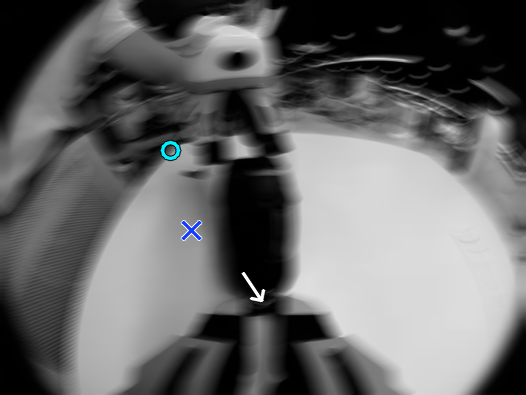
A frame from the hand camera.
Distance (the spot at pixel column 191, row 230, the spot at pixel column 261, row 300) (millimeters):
125
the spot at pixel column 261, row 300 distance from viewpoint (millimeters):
114
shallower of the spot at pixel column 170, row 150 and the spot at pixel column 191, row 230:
spot at pixel column 191, row 230
